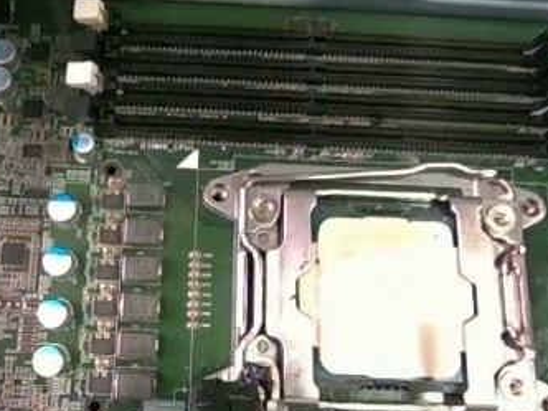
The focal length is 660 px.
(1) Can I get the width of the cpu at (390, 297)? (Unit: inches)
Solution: 2 inches
